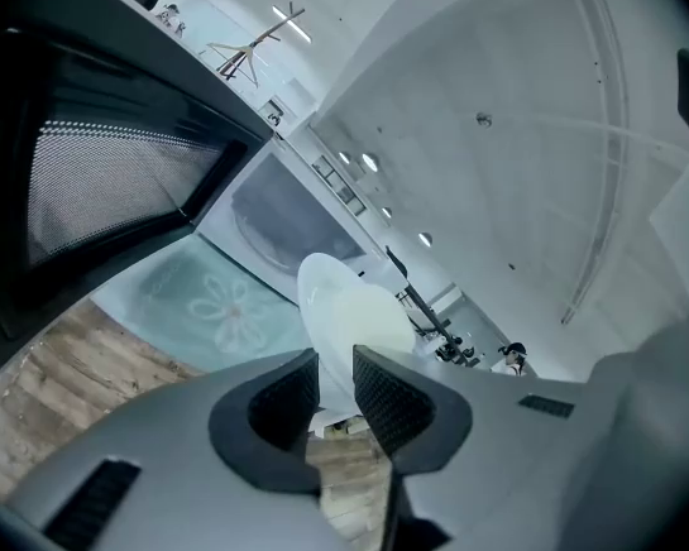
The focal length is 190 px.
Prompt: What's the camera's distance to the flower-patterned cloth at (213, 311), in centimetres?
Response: Approx. 26.0 cm

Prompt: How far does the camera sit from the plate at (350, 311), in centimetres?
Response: Approx. 15.1 cm

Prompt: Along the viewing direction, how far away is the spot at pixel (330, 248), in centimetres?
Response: Approx. 40.6 cm

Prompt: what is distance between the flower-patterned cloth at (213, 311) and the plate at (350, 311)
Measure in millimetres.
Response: Approx. 238 mm

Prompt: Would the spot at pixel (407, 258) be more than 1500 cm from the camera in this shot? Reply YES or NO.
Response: NO

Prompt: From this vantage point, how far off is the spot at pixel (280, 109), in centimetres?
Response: Approx. 327.3 cm

